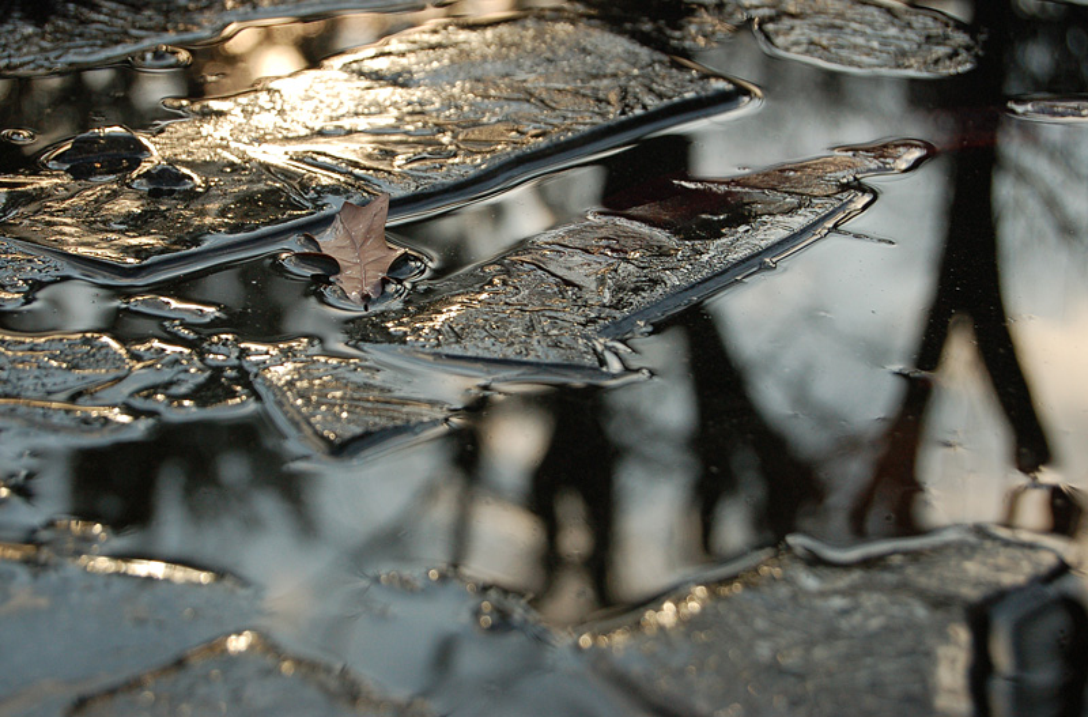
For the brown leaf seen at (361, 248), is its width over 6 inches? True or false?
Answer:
False.
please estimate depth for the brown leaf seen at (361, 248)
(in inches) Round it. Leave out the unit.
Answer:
42
